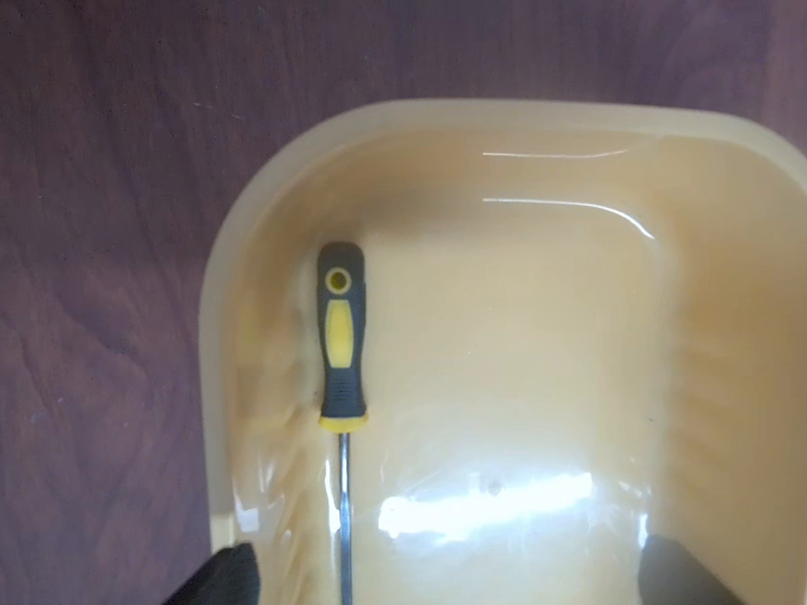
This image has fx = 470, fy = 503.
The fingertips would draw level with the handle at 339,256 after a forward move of 83 millimetres.
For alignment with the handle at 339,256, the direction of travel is left.
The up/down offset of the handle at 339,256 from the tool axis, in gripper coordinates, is 28 millimetres up.
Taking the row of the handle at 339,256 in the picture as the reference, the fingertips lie below it.
